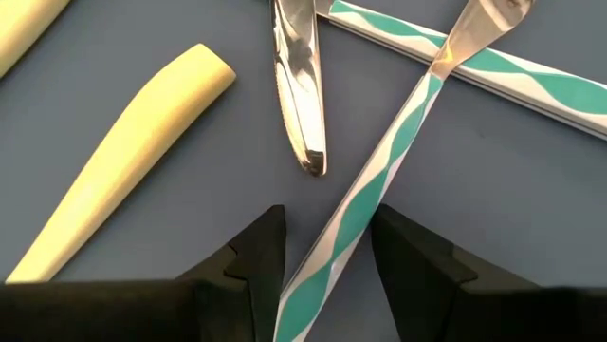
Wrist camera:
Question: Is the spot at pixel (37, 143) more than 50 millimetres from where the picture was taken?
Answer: Yes

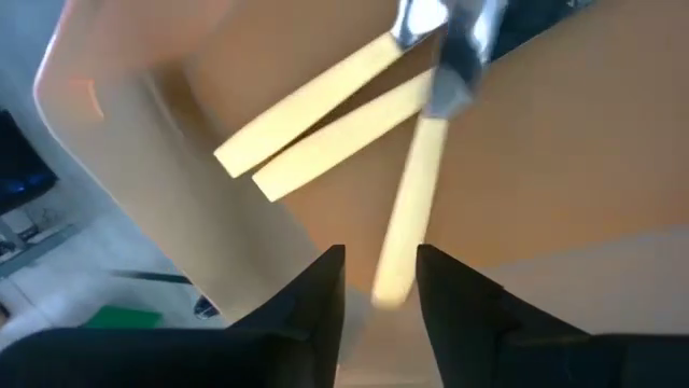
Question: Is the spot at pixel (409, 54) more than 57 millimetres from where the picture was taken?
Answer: Yes

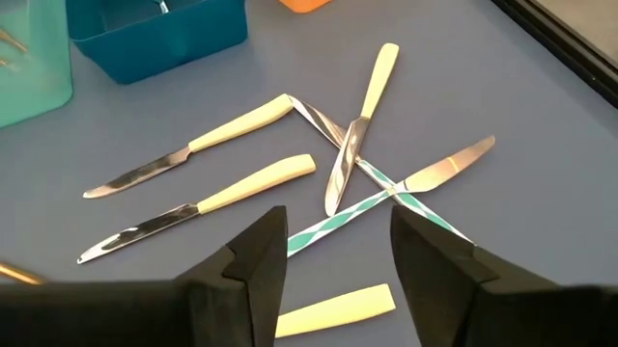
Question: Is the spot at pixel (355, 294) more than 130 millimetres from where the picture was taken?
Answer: Yes

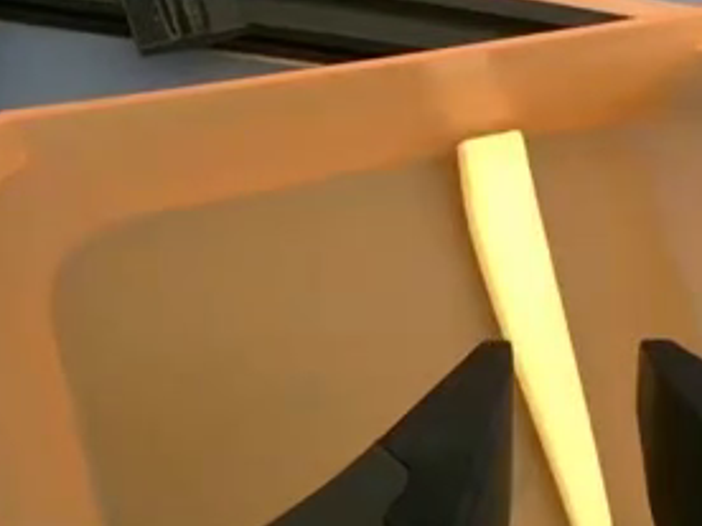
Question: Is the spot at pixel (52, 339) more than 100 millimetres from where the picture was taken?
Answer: Yes

